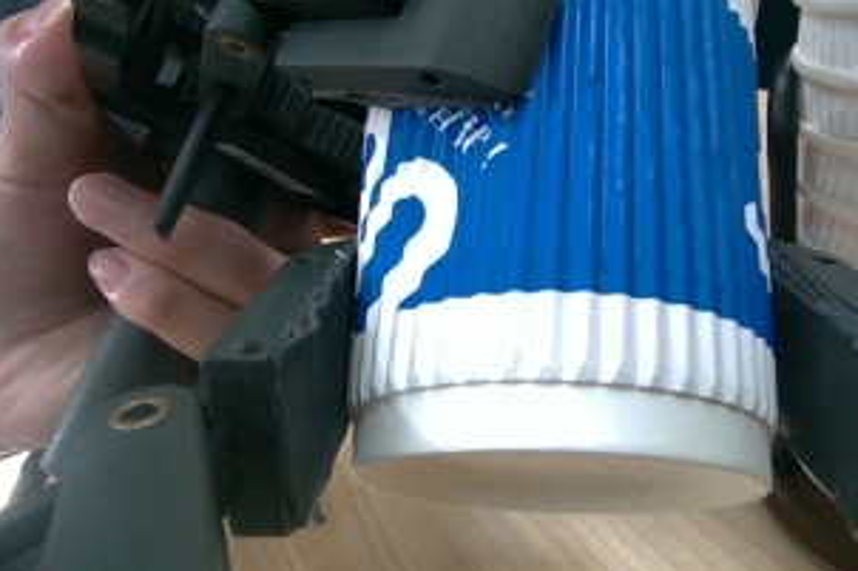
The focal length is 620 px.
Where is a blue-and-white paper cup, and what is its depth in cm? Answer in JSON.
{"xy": [561, 365], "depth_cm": 6.3}
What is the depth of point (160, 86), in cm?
12.0
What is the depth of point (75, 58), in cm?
12.3
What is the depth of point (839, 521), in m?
0.169
